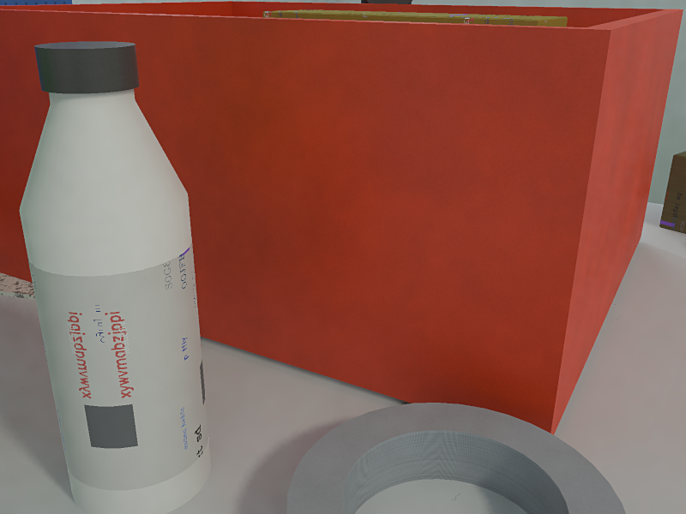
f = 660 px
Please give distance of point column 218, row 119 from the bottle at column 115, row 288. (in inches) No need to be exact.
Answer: Roughly 5 inches in a straight line.
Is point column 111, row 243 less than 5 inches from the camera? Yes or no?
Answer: no
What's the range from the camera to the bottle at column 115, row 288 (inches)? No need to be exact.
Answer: Maybe 8 inches.
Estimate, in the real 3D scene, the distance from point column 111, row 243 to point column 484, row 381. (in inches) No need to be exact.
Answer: They're about 7 inches apart.
